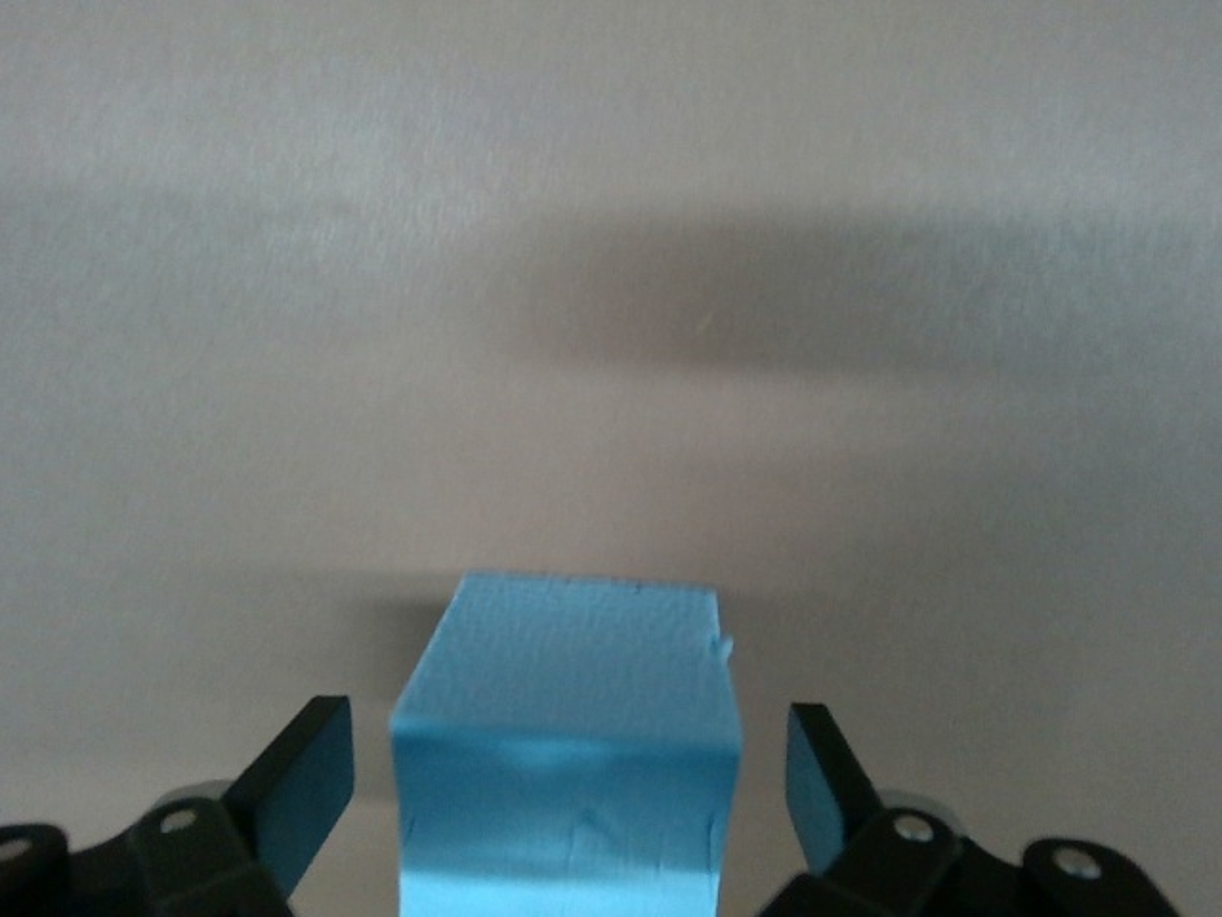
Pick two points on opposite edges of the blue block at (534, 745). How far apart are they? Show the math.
Real size ≈ 5.5 cm
Endpoints: (394, 745), (739, 745)
Size in pixels = 739 - 394 = 345 px
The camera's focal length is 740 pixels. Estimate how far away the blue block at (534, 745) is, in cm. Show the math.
Depth = focal length * real size / size in pixels = 740 * 5.5 / 345 = 11.8 cm
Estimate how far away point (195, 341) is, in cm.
16.0
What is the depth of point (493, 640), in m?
0.144
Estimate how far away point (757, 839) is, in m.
0.195
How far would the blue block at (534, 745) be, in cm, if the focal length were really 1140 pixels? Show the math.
Depth = focal length * real size / size in pixels = 1140 * 5.5 / 345 = 18.2 cm
